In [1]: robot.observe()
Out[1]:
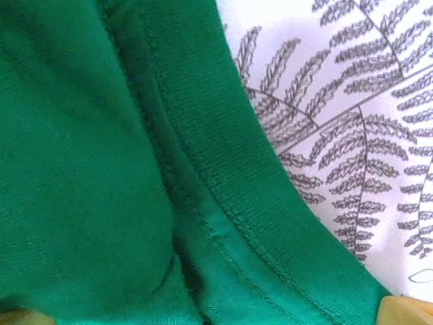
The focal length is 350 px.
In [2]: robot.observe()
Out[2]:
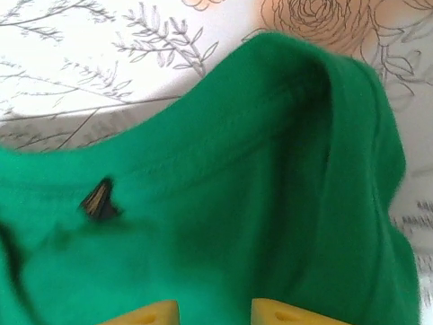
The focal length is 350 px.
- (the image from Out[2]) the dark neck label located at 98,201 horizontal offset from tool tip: Left by 44 millimetres
